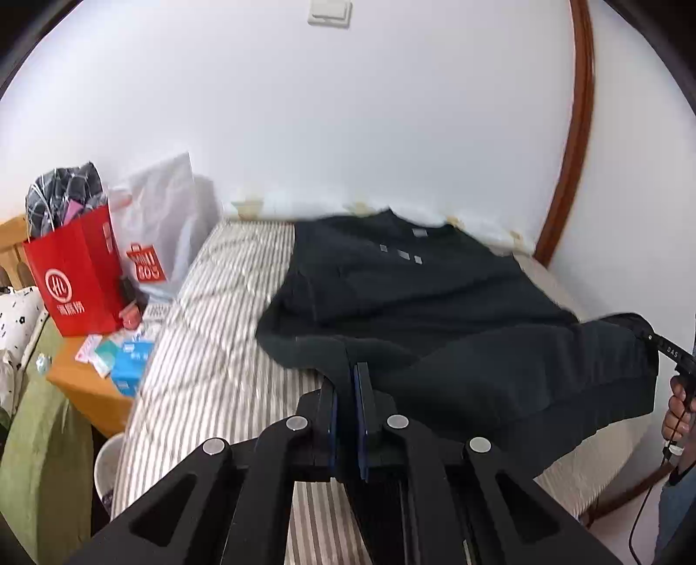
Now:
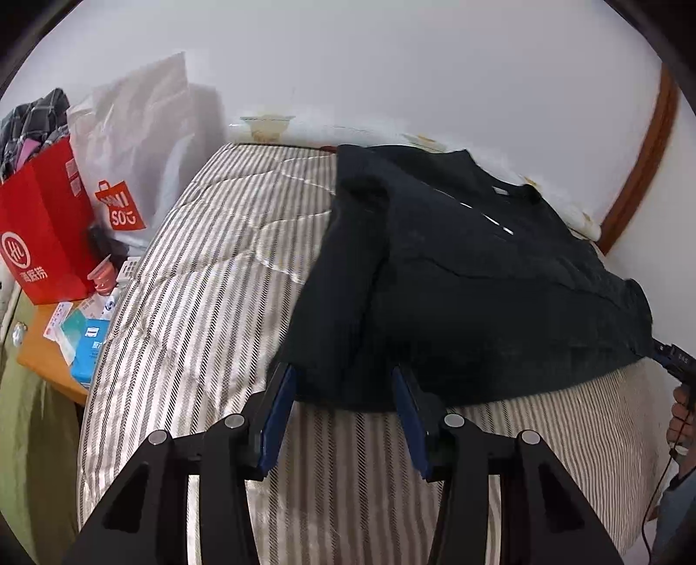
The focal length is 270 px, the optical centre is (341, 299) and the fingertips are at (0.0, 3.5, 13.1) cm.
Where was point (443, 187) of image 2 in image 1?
[368, 237]
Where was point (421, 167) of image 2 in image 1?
[353, 226]
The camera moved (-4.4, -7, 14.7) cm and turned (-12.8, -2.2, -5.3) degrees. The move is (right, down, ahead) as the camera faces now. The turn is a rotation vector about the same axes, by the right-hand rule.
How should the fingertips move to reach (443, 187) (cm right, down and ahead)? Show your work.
Match in image 1: (368, 237)
Lens distortion: too large to triangulate
Estimated depth ~ 29.1 cm
Right of the camera ~ 12.3 cm
Down from the camera ~ -13.7 cm
Offset = (right, down, depth) - fingertips = (12.3, -13.7, 29.1) - (0.0, 3.5, 13.1) = (12.3, -17.2, 16.0) cm
Is that point where the fingertips would close? no
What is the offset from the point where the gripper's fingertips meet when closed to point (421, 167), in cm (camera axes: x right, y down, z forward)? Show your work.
Match in image 1: (353, 226)
Lens distortion: too large to triangulate
Estimated depth ~ 28.8 cm
Right of the camera ~ 9.7 cm
Down from the camera ~ -16.0 cm
Offset = (right, down, depth) - fingertips = (9.7, -16.0, 28.8) - (0.0, 3.5, 13.1) = (9.7, -19.5, 15.7) cm
Is that point where the fingertips would close? no
